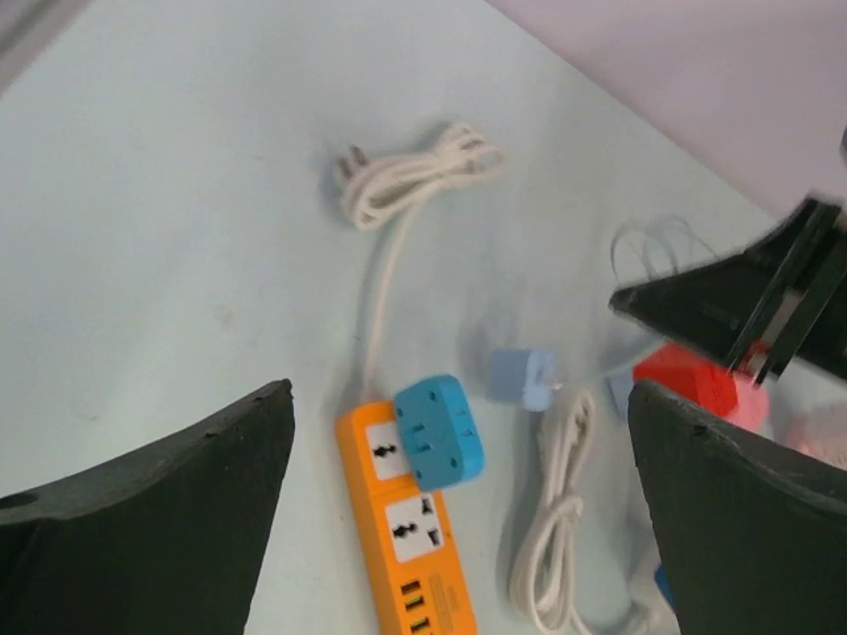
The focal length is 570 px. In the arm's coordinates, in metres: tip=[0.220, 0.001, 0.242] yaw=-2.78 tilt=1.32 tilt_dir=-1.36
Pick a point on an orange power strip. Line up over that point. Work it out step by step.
Orange power strip: at (417, 578)
Going straight down, the gripper lands at: (266, 488)
Offset right in the image ≈ 0.089 m
Offset up in the image ≈ -0.051 m
Image right, in the arm's axes = (cos(yaw), sin(yaw)) = (cos(-2.78), sin(-2.78)) = (-0.935, -0.354)
Image up, in the arm's axes = (-sin(yaw), cos(yaw)) = (0.354, -0.935)
Move = offset right * image right + offset up * image up = 0.089 * (-0.935, -0.354) + (-0.051) * (0.354, -0.935) = (-0.101, 0.016) m
Target = tip + move = (0.220, 0.001) + (-0.101, 0.016) = (0.119, 0.017) m
Length of the move = sqrt((-0.101)^2 + 0.016^2) = 0.102 m
Already lined up (within 0.02 m)? 0.102 >= 0.02, so no
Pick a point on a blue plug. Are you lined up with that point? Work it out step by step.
Blue plug: at (440, 439)
Going straight down, the gripper lands at: (266, 488)
Offset right in the image ≈ 0.081 m
Offset up in the image ≈ 0.024 m
Image right, in the arm's axes = (cos(yaw), sin(yaw)) = (cos(-2.78), sin(-2.78)) = (-0.935, -0.354)
Image up, in the arm's axes = (-sin(yaw), cos(yaw)) = (0.354, -0.935)
Move = offset right * image right + offset up * image up = 0.081 * (-0.935, -0.354) + 0.024 * (0.354, -0.935) = (-0.067, -0.051) m
Target = tip + move = (0.220, 0.001) + (-0.067, -0.051) = (0.153, -0.050) m
Length of the move = sqrt((-0.067)^2 + (-0.051)^2) = 0.084 m
Lined up (within 0.02 m)? 0.084 >= 0.02, so no
